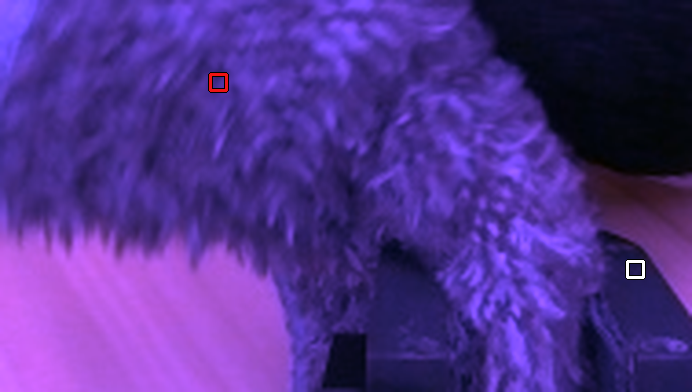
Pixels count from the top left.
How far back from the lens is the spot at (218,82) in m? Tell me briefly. The spot at (218,82) sits 0.093 metres from the camera.
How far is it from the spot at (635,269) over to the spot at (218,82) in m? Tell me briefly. Straight-line distance, the spot at (635,269) to the spot at (218,82): 0.052 metres.
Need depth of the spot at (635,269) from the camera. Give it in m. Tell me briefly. The distance from the camera to the spot at (635,269) is 0.087 metres.
